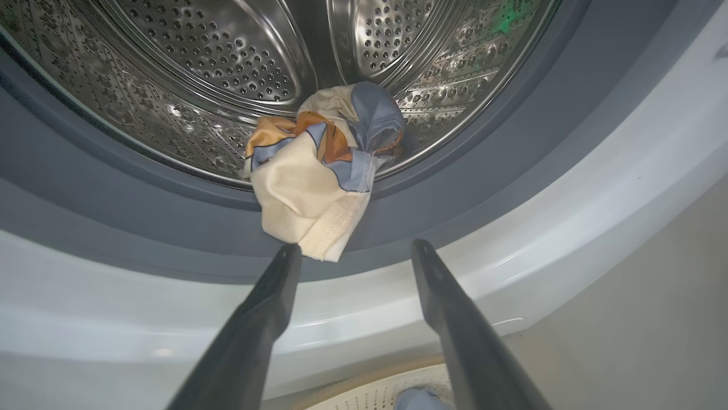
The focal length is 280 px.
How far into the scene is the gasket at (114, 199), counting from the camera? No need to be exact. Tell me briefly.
In camera coordinates, the gasket at (114, 199) has a depth of 14 centimetres.

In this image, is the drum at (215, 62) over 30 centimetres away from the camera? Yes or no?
yes

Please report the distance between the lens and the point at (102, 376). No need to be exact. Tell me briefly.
The distance between the lens and the point at (102, 376) is 16 centimetres.

